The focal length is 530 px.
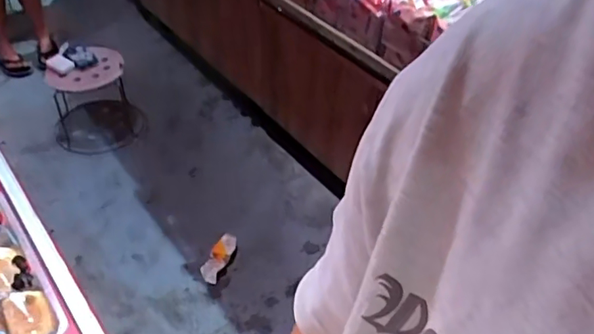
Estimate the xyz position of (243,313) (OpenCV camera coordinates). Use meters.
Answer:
(-0.164, 0.448, 1.618)

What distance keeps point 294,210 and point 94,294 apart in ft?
2.57

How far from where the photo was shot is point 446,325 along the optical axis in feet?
0.77

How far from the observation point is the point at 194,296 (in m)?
1.68

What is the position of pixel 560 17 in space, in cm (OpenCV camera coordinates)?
(10.1, -5.7, 20.2)

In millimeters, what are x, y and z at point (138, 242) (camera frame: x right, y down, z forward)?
(-565, 269, 1886)

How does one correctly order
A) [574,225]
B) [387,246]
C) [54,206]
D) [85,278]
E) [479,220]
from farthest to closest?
[54,206], [85,278], [387,246], [479,220], [574,225]

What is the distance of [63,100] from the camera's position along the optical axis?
2421mm

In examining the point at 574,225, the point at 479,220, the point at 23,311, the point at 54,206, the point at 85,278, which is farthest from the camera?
the point at 54,206

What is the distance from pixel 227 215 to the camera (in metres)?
2.04

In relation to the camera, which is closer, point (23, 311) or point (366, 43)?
point (23, 311)

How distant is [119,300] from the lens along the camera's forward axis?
5.204 feet

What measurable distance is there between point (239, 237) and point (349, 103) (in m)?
0.63

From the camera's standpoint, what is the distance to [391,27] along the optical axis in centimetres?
151.3

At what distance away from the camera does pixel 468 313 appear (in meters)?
0.22

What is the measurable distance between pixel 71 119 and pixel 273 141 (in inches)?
38.62

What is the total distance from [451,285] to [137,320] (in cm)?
148.9

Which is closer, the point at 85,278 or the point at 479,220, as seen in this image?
the point at 479,220

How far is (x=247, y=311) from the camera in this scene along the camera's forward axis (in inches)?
63.82

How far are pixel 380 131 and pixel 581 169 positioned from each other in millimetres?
101

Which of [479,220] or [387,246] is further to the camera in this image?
[387,246]

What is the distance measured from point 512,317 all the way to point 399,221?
6.3cm

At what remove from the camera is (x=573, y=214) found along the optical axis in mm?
195
